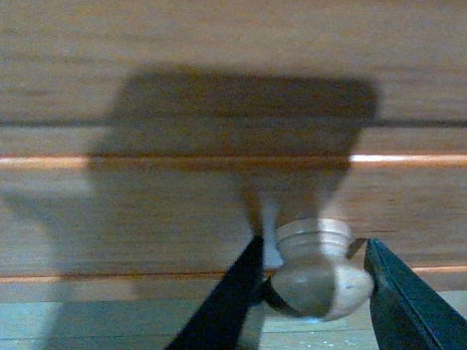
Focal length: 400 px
depth from camera for the round knob
Give it in millimetres. Answer: 82
How wide is the round knob, for grasping purposes, in millimetres? Answer: 16
How long is the round knob physically, in millimetres? Answer: 23
